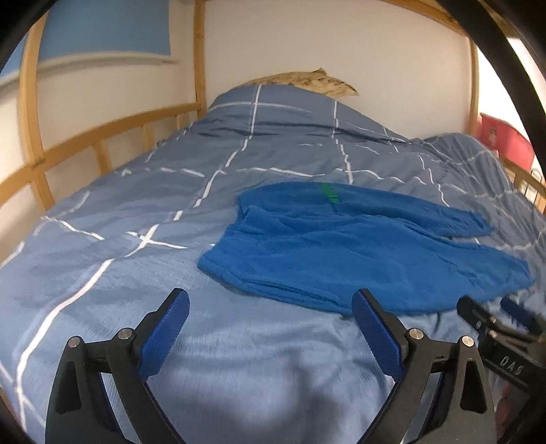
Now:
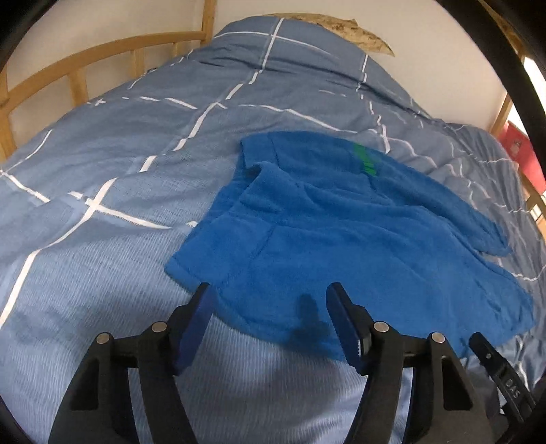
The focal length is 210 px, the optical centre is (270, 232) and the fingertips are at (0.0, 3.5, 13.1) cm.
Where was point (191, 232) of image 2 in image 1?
[212, 248]
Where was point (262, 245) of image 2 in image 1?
[252, 249]
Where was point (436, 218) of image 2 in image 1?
[389, 219]
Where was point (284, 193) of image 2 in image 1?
[264, 222]
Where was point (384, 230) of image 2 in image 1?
[336, 233]
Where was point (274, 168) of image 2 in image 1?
[257, 209]
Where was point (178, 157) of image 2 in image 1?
[198, 211]
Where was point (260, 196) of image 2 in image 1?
[250, 226]
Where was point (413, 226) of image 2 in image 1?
[361, 227]
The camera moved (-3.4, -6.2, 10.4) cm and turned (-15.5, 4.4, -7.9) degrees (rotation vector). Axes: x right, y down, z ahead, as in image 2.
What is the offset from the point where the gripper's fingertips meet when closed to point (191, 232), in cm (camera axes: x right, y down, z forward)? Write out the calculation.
Same point in image 1: (212, 248)
Lens distortion: small
Without the rotation = (212, 248) rotated by (15.5, -4.4, 7.9) degrees = (195, 181)
Shift in y = 181 - 232 = -51 px
Pixels from centre = 181 - 232 = -51 px
Depth = (focal length × move down - pixels from centre × move ahead) / shift = (210 × (-6.2) - (-51) × 10.4) / (-51) = (-1302 - (-530.4)) / (-51) = -771.6 / (-51) = 15.1 cm
Right of the camera ≈ -6.0 cm
Down from the camera ≈ 0.0 cm
From the fingertips = (right, down, depth) - fingertips = (-6.0, 0.0, 15.1) - (0.0, 3.5, 13.1) = (-6.0, -3.5, 2.0) cm
Between the fingers? no
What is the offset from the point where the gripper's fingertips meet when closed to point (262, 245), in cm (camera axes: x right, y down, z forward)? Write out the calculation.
Same point in image 1: (252, 249)
Lens distortion: small
Without the rotation = (252, 249) rotated by (15.5, -4.4, 7.9) degrees = (237, 188)
Shift in y = 188 - 245 = -57 px
Pixels from centre = 188 - 232 = -44 px
Depth = (focal length × move down - pixels from centre × move ahead) / shift = (210 × (-6.2) - (-44) × 10.4) / (-57) = (-1302 - (-457.6)) / (-57) = -844.4 / (-57) = 14.8 cm
Right of the camera = (x - centre x) × depth / focal length = (262 - 270) × 14.8 / 210 = -0.6 cm
Down from the camera = (y - centre y) × depth / focal length = (245 - 232) × 14.8 / 210 = 0.9 cm
From the fingertips = (right, down, depth) - fingertips = (-0.6, 0.9, 14.8) - (0.0, 3.5, 13.1) = (-0.6, -2.6, 1.7) cm
Between the fingers? no
